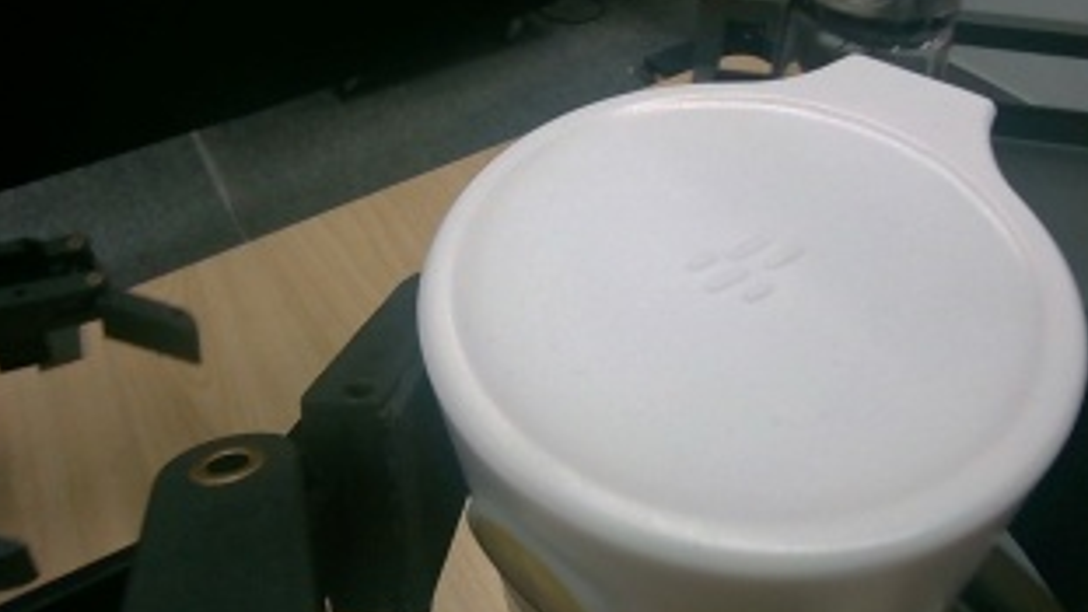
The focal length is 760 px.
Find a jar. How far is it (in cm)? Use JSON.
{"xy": [750, 347], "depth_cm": 7.2}
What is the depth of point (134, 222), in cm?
147.9
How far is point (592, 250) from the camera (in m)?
0.081
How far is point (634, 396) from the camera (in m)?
0.068
